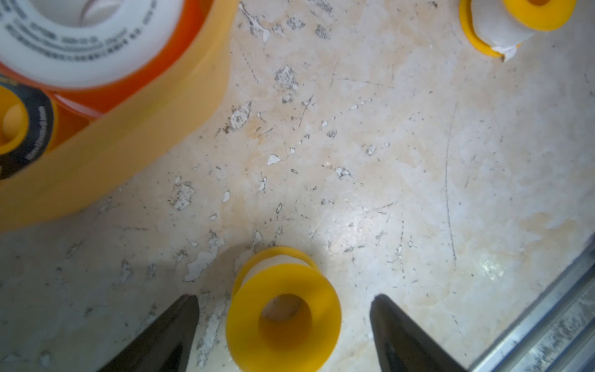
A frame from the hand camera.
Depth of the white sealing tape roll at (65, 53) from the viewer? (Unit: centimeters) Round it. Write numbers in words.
Six centimetres.
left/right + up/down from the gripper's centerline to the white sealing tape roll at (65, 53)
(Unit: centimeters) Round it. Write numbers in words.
Left: seven centimetres / up: nine centimetres.
